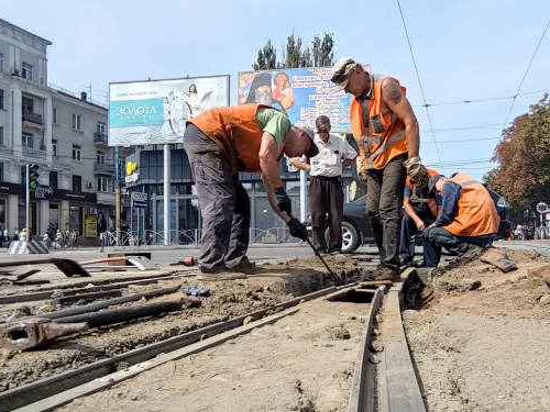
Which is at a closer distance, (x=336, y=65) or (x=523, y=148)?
(x=336, y=65)

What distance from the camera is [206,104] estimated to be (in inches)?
1084

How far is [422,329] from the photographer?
276cm

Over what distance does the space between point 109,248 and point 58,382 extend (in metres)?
23.6

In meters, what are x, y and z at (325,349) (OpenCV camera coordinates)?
(0.22, 0.63, 2.27)

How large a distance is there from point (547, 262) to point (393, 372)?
3026mm

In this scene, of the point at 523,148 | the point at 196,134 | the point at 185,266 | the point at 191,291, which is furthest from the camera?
the point at 523,148

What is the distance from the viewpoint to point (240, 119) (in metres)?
4.34

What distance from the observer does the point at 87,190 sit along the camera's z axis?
4897 cm

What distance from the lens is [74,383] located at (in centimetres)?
178

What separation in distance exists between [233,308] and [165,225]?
25469 millimetres

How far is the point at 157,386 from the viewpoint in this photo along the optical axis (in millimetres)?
1779

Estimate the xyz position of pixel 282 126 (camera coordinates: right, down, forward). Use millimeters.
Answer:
(58, -650, 4246)

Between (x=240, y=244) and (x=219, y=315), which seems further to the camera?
(x=240, y=244)

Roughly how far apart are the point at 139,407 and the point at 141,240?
91.0ft

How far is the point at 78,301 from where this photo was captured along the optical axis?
10.9ft

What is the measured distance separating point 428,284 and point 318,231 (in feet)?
5.98

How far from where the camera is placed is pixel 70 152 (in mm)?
46694

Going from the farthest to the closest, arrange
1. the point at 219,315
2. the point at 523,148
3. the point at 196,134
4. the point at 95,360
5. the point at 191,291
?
the point at 523,148 > the point at 196,134 > the point at 191,291 > the point at 219,315 > the point at 95,360

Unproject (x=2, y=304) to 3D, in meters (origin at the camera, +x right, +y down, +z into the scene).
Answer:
(-1.83, 0.66, 3.47)

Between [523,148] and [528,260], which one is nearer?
[528,260]

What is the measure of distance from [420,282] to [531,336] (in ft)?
8.12

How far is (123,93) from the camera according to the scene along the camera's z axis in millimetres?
28392
